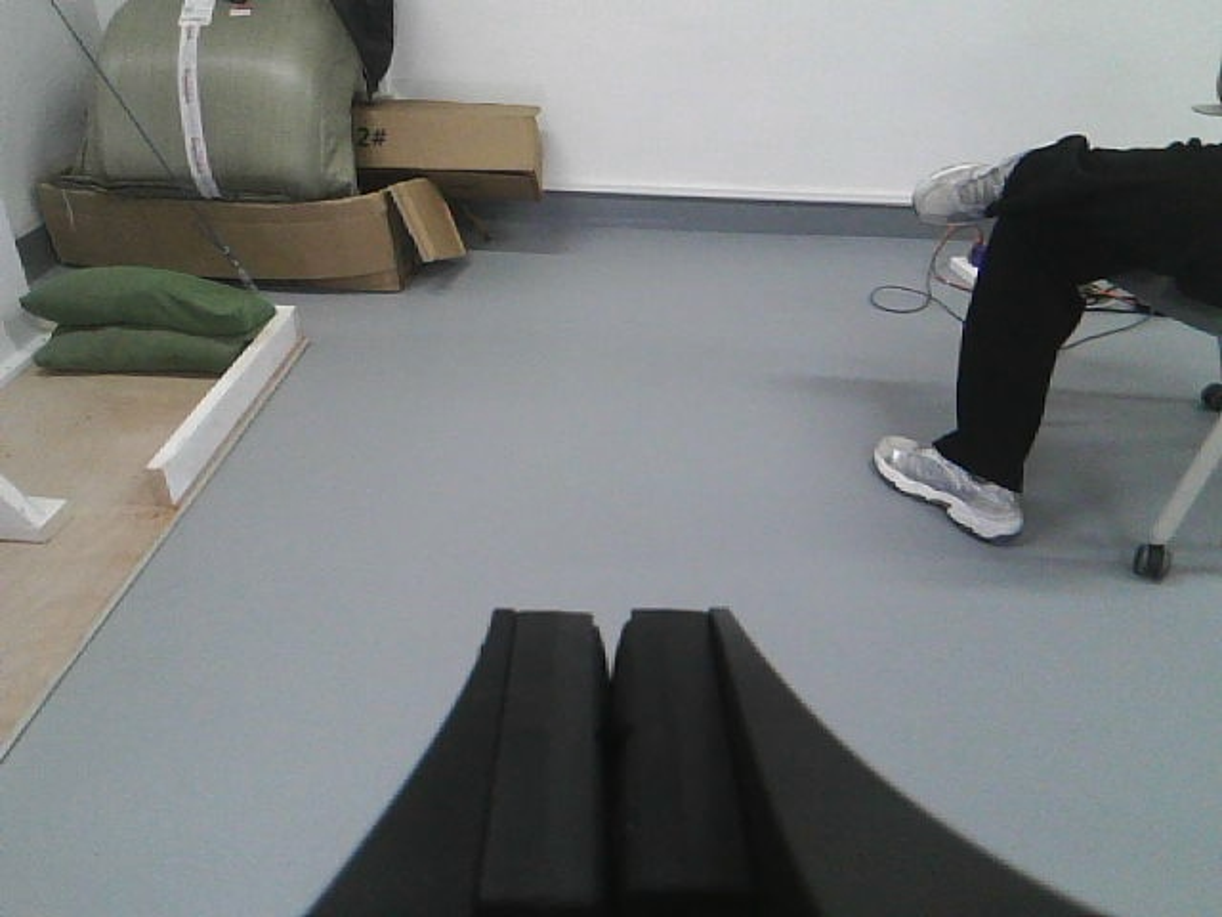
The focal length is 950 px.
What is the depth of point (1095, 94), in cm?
263.2
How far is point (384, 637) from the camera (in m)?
1.404
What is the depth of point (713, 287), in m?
2.552
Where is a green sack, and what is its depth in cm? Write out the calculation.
Location: (146, 297)
Endpoints: (146, 325), (150, 268)
Apparent size = sqrt((150 - 146)^2 + (325 - 268)^2) = 57 px
Physical size ≈ 12.3 cm
Distance from the camera = focal length * physical size / apparent size = 950 * 12.3 / 57 = 205.0 cm
